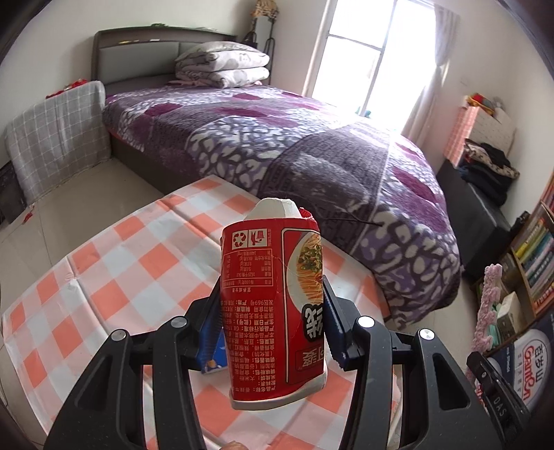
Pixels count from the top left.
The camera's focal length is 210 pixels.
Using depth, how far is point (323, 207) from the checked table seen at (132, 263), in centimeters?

Approximately 39.6 cm.

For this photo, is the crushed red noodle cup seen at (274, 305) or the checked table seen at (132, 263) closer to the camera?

The crushed red noodle cup.

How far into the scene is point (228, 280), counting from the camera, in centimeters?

Approximately 9.0 cm.

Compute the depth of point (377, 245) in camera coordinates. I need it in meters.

Approximately 0.420 m.

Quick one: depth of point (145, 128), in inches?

Approximately 25.9 in.

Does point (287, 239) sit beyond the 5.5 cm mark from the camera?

Yes.

